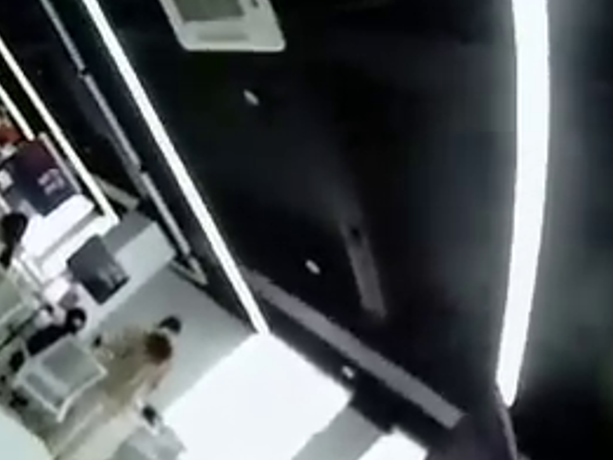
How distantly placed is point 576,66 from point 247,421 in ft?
16.116

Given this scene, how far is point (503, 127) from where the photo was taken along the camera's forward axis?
2.057m

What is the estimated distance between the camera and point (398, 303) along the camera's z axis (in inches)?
143.86

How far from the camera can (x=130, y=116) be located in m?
5.052

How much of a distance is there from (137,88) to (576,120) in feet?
10.768

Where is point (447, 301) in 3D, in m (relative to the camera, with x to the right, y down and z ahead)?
(0.926, 0.441, 3.160)

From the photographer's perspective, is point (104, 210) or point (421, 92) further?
point (104, 210)

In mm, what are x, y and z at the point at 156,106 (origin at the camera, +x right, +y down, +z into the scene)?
(-1258, -1125, 4113)

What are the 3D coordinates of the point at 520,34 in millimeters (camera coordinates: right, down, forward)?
(642, -644, 1355)

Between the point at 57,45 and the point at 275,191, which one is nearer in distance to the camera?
the point at 275,191

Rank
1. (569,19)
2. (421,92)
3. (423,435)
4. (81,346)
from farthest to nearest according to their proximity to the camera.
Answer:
(423,435) → (81,346) → (421,92) → (569,19)

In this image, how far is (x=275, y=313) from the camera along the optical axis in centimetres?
585.8

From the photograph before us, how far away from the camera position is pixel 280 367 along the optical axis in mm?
5795

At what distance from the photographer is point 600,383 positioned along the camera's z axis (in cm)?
242.5

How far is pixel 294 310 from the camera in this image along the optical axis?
199.51 inches

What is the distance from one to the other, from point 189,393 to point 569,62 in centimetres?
539.2

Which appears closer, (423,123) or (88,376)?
(423,123)

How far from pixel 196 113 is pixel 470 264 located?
2.397 metres

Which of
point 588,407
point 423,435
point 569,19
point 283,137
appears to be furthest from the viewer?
point 423,435

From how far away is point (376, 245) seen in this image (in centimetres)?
336.4

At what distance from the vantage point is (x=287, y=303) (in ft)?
16.849

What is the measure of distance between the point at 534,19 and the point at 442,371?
3.055 m

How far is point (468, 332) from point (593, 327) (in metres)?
1.016
